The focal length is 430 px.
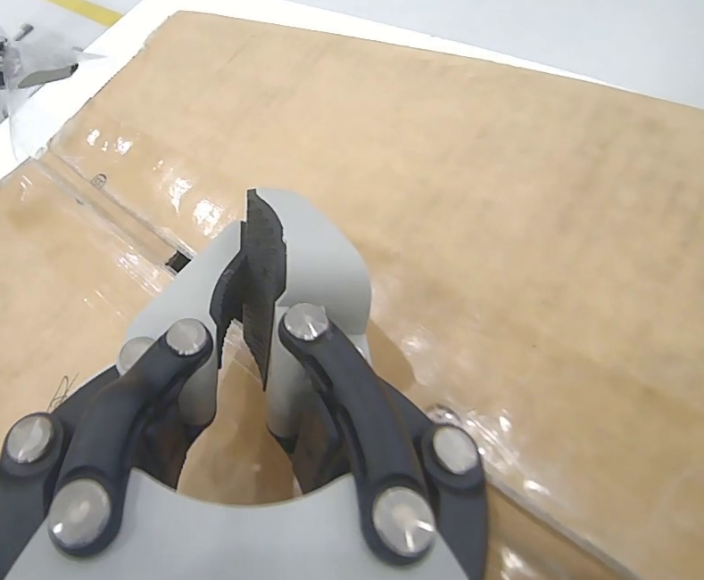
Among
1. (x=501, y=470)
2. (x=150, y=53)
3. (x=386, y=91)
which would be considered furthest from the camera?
(x=150, y=53)

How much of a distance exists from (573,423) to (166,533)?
0.274 feet

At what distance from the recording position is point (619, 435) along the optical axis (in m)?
0.100

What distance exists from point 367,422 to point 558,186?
8.8 centimetres

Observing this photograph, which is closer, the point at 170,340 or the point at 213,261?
the point at 170,340

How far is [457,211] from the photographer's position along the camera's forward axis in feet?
0.421

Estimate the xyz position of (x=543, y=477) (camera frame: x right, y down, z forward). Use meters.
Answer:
(0.038, 0.037, 0.100)

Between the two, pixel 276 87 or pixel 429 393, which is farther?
pixel 276 87

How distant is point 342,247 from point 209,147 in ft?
0.319

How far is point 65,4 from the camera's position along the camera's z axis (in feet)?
6.252

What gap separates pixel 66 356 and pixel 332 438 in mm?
111

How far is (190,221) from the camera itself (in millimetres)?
149

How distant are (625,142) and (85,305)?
0.589 feet

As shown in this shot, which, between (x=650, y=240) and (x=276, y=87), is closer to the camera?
(x=650, y=240)

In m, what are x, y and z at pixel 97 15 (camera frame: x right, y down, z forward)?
(-1.269, -1.386, 1.765)

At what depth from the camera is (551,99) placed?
0.137 m

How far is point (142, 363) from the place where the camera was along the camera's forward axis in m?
0.076

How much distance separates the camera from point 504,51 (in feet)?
3.861

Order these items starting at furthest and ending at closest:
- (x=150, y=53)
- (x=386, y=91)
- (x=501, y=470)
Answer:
(x=150, y=53), (x=386, y=91), (x=501, y=470)

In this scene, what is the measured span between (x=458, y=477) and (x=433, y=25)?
1471 millimetres

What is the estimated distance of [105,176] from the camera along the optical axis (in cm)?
16.9

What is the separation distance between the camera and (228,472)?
0.113 m

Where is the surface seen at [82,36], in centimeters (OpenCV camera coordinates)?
(-130.8, -124.1, 171.2)
